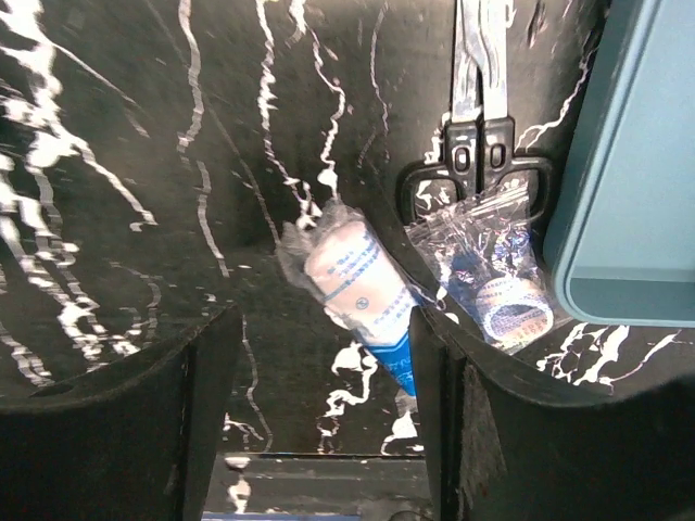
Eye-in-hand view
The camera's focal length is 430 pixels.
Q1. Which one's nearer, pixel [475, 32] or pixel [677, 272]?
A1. pixel [475, 32]

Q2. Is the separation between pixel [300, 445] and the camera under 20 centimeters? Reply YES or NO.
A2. NO

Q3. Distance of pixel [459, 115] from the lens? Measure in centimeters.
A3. 15.6 centimeters

